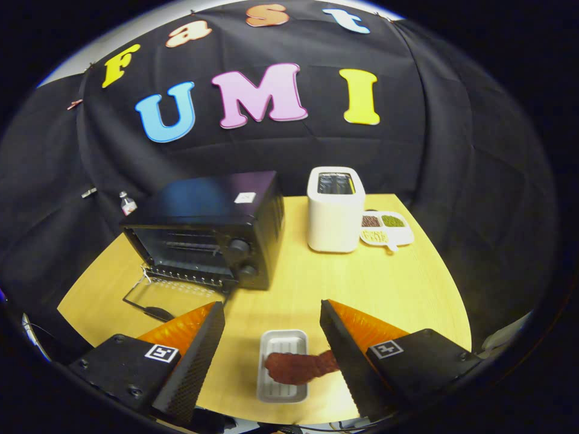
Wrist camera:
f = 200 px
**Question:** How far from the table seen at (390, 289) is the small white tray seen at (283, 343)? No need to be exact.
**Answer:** Best guess: 9 inches.

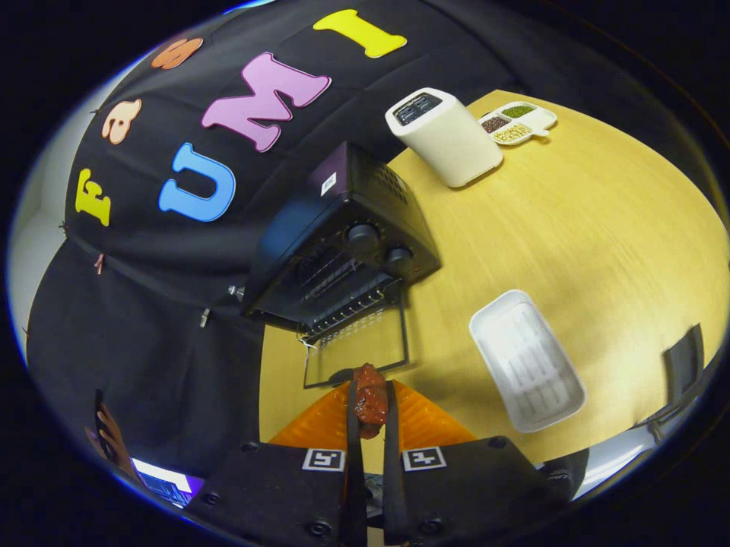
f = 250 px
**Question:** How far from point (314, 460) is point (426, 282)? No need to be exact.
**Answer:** Best guess: 14 inches.

